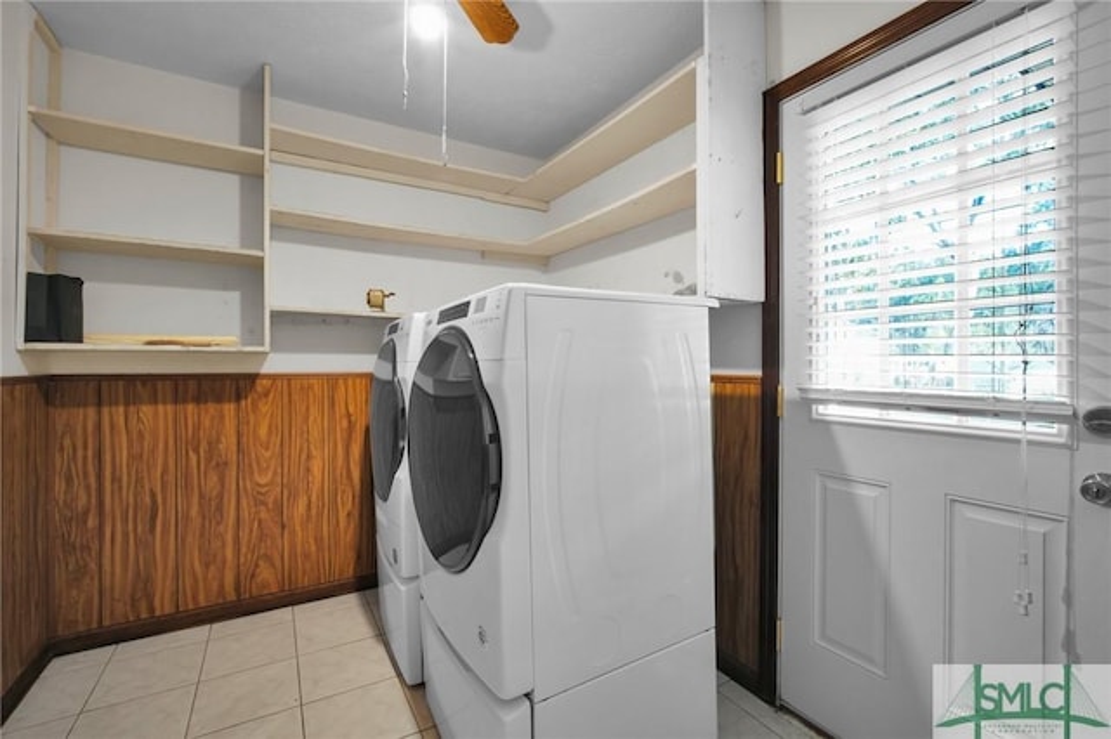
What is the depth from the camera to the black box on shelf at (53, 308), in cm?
190.9
